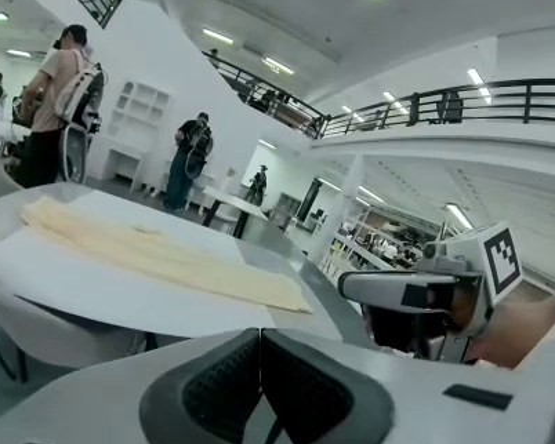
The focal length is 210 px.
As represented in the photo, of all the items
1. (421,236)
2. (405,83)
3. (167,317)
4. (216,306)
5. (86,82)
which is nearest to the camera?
(167,317)

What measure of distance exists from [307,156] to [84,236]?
6.43m

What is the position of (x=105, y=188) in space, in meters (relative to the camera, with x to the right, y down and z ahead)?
(-2.810, -0.576, 2.772)

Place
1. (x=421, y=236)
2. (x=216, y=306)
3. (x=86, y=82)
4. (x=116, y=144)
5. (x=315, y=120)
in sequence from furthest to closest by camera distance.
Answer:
(x=315, y=120) → (x=116, y=144) → (x=421, y=236) → (x=86, y=82) → (x=216, y=306)

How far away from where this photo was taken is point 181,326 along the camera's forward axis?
38.2 centimetres

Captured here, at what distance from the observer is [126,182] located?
3503mm

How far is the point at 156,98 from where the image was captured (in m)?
3.23

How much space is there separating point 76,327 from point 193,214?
3634 mm

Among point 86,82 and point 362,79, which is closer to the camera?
point 86,82

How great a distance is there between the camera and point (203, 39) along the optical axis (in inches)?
247.51

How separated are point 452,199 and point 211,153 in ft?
17.32

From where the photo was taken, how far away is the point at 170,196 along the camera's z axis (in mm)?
3272

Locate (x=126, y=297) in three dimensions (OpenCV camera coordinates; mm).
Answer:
(-324, 164, 369)

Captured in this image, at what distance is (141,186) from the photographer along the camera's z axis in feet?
11.64

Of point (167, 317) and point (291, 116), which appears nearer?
point (167, 317)

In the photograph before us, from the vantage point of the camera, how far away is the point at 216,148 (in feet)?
12.97

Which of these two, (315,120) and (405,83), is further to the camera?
(315,120)

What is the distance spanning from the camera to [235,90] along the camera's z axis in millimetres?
5353

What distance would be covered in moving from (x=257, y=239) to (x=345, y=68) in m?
6.33

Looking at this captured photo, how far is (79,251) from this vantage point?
0.40 m

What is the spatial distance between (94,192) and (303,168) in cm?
705.7

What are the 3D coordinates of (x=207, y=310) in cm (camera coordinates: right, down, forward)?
(-16.8, 22.0, 46.9)

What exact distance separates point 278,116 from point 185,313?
21.273ft
